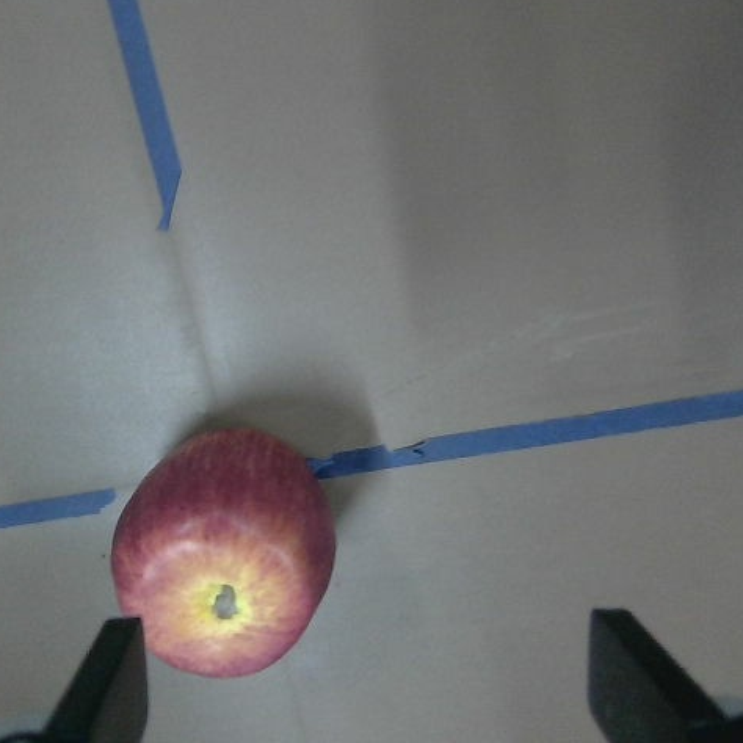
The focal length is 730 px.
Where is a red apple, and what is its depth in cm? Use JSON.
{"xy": [223, 547], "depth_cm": 22.7}
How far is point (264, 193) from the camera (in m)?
0.25
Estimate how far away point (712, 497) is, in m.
0.26
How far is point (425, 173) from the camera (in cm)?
23.9
